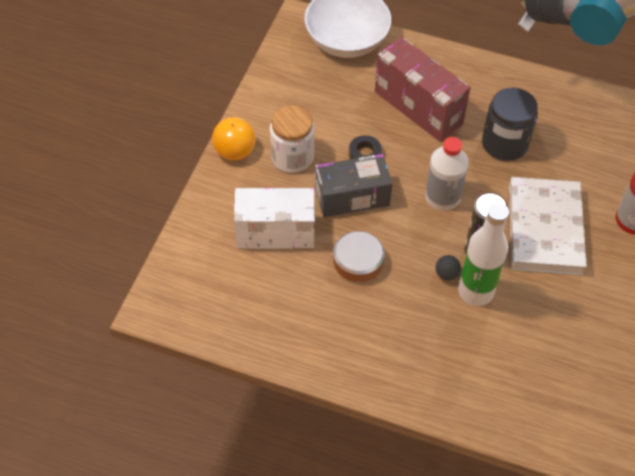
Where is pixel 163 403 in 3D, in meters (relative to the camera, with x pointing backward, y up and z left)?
(-2.276, -0.362, 0.338)

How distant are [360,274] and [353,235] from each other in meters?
0.07

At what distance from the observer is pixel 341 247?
1.73m

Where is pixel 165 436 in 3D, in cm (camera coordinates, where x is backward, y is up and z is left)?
(-223.3, -42.8, 32.7)

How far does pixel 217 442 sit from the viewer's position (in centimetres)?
222.6

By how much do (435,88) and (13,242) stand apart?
118.7 cm

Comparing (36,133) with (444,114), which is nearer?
(444,114)

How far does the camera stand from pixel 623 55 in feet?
9.39

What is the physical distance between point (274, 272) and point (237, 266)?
0.06 m

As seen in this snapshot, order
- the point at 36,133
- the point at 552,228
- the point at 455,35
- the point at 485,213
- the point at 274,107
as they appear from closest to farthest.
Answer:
the point at 485,213 < the point at 552,228 < the point at 274,107 < the point at 36,133 < the point at 455,35

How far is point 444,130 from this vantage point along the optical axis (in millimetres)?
1872

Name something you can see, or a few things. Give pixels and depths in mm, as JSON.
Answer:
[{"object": "bowl", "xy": [347, 26], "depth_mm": 2051}, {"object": "bottle", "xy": [485, 258], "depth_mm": 1593}]

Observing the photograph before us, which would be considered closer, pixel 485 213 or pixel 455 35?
pixel 485 213

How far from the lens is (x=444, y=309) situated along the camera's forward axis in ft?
5.60

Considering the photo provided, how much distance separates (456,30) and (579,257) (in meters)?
1.33

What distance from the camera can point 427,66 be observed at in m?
1.86

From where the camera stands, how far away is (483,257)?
5.226 feet

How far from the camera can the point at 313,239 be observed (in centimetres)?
174.6
